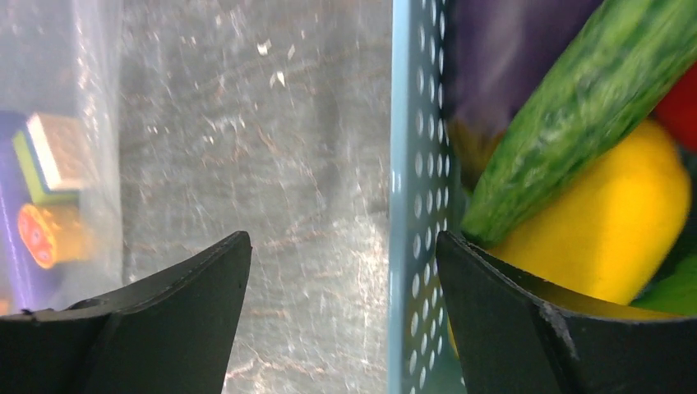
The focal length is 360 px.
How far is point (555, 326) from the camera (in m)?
0.065
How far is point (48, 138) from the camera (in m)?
0.295
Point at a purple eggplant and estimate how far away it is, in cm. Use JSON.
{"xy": [509, 36], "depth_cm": 11.8}
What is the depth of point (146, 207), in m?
0.294
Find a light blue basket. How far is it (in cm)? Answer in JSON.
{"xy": [424, 371], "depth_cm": 14.5}
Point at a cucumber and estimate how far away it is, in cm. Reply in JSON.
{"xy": [628, 57], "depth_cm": 8.9}
